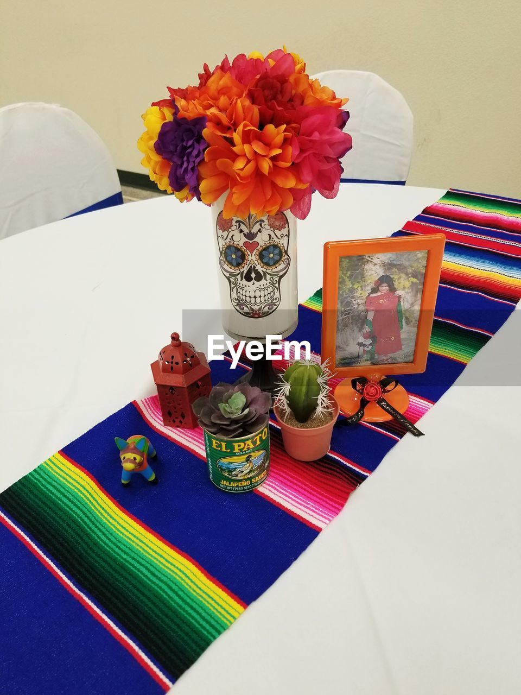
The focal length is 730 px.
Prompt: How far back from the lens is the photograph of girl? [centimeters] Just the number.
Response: 80.2

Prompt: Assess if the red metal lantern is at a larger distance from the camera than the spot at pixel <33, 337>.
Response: No.

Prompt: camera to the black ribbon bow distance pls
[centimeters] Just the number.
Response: 80.4

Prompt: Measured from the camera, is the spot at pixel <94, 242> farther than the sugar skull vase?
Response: Yes.

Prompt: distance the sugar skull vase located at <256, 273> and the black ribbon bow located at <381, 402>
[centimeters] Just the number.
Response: 19.7

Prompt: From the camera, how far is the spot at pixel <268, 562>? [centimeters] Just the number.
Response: 66.9

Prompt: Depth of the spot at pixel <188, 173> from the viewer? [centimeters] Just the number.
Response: 71.3

